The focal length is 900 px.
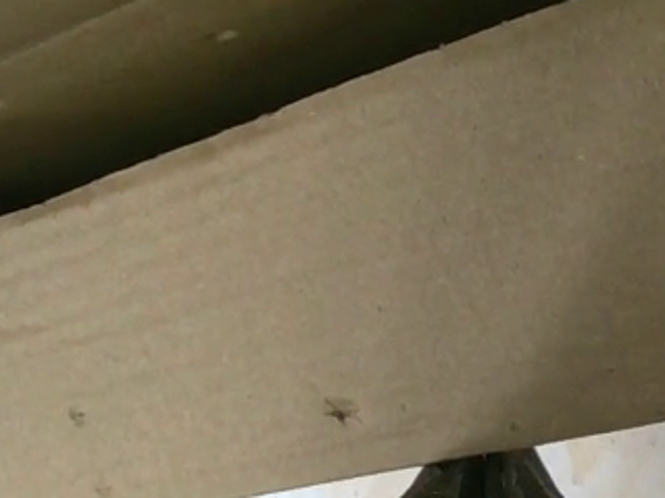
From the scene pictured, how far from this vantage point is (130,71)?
5.20 inches

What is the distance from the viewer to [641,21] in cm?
9.1

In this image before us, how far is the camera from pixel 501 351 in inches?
4.22

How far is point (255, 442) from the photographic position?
12.4cm

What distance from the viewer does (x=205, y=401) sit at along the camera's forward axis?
126mm

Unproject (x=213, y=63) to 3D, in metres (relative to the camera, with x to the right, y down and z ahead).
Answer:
(-0.016, -0.025, 0.132)

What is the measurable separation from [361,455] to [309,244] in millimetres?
28

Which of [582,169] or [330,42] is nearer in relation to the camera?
[582,169]

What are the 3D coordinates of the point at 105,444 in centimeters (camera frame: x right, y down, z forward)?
(-3.1, 2.8, 13.5)

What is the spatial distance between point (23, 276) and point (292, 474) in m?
0.046

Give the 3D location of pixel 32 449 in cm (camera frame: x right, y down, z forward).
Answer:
(-4.3, 3.0, 14.1)

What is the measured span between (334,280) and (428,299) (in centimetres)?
1.2

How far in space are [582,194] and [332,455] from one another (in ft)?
0.159

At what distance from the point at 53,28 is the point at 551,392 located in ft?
0.242

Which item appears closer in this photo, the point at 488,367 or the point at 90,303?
the point at 488,367

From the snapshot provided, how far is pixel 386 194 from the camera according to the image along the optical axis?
10.9 cm

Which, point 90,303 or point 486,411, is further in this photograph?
point 90,303

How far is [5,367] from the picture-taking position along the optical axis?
0.457 ft

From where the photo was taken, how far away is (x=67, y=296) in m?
0.132

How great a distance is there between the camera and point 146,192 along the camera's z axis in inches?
4.84
